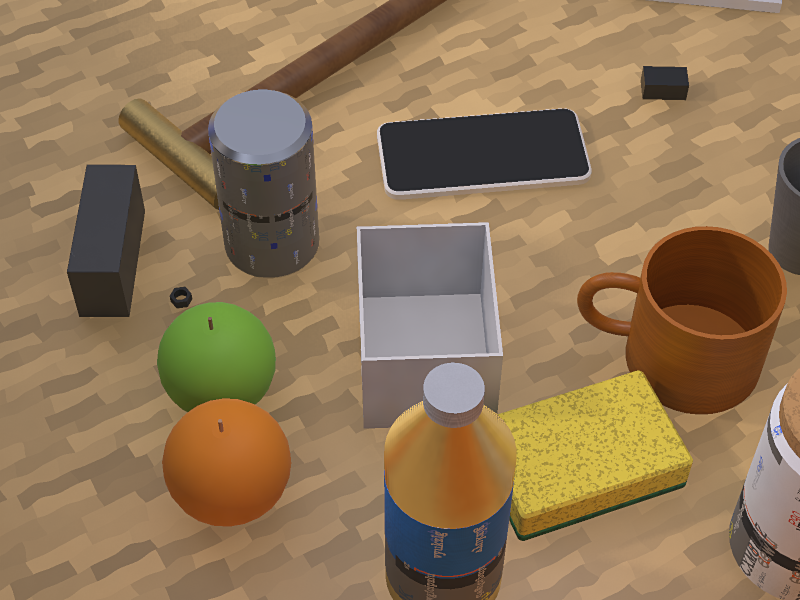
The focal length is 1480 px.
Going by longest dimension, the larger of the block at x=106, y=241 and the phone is the phone.
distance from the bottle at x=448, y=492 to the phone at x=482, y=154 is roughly 38.9 centimeters
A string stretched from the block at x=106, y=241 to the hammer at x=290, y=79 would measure 21.2 centimeters.
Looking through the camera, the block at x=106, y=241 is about 97.2 centimeters away.
